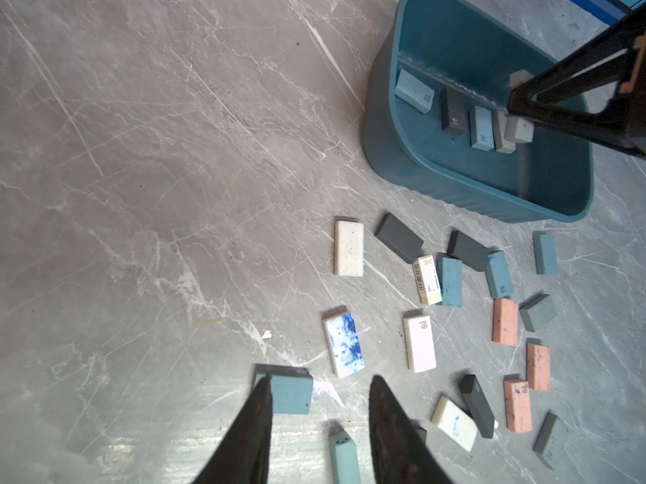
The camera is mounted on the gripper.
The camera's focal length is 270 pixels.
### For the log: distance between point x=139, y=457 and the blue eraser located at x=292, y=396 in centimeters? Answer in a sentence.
A string stretched from point x=139, y=457 to the blue eraser located at x=292, y=396 would measure 10.1 centimeters.

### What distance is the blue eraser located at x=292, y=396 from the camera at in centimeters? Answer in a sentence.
The blue eraser located at x=292, y=396 appears at a camera distance of 20.3 centimeters.

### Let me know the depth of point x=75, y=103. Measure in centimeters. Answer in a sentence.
The depth of point x=75, y=103 is 18.6 centimeters.

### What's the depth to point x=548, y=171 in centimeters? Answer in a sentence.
From the lens, point x=548, y=171 is about 31.0 centimeters away.

